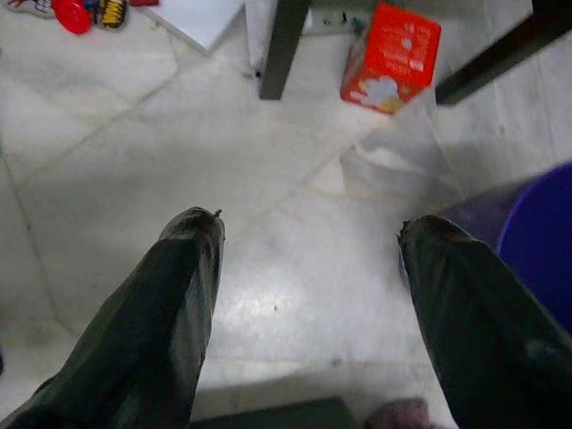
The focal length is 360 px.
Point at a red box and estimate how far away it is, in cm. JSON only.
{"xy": [391, 56], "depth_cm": 55.5}
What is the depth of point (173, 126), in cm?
61.3
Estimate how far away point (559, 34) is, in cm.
47.7
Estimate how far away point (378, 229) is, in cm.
66.1
